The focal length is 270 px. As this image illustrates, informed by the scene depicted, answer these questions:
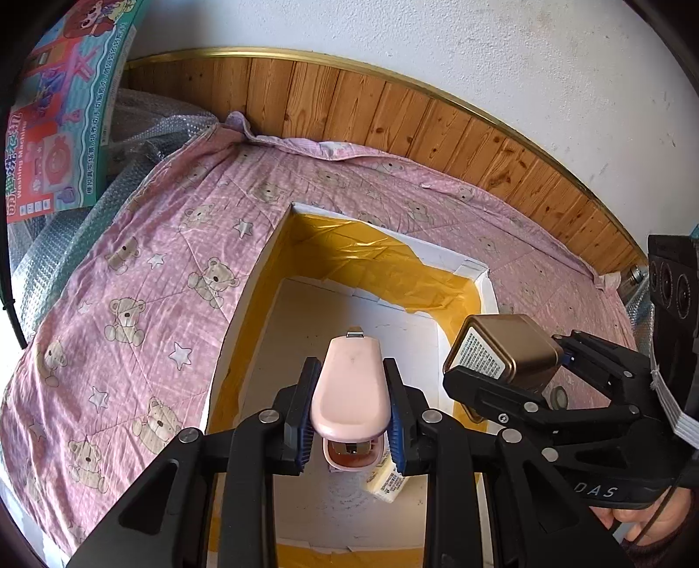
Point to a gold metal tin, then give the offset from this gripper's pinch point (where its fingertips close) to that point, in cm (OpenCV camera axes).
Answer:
(510, 345), offset (7.9, -1.1, -1.8)

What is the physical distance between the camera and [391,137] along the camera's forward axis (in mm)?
476

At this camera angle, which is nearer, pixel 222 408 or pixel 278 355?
pixel 222 408

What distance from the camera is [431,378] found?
306 mm

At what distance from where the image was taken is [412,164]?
0.499m

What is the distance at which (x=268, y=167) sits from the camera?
0.436 meters

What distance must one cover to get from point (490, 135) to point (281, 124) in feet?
1.441

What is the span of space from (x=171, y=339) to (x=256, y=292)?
5.21 inches

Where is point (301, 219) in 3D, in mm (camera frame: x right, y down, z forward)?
(-46, -74, 249)

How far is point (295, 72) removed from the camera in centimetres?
37.4

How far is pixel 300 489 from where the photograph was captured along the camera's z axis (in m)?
0.203

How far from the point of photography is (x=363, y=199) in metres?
0.448

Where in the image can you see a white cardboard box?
(258,280)

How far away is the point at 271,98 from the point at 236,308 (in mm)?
490

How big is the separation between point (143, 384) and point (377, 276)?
0.291 meters

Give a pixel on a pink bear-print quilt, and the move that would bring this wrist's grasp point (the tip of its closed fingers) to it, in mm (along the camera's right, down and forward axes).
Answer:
(131, 271), offset (-274, -66, 125)

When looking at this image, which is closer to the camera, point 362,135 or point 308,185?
point 308,185

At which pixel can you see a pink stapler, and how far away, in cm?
(350, 393), 8.8 cm

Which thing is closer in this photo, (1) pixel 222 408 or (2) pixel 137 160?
(1) pixel 222 408

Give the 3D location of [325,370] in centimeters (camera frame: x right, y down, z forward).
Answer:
(-0.9, 2.9, 10.1)

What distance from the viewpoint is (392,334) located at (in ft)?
1.073
